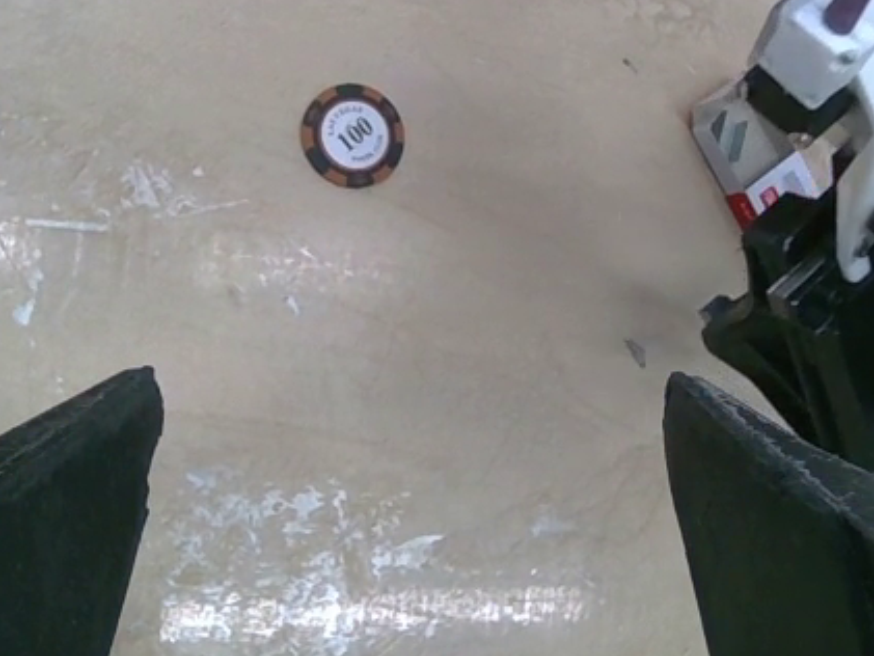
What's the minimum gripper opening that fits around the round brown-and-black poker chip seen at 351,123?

My estimate is 40 millimetres.

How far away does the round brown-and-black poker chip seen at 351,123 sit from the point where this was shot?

339 millimetres.

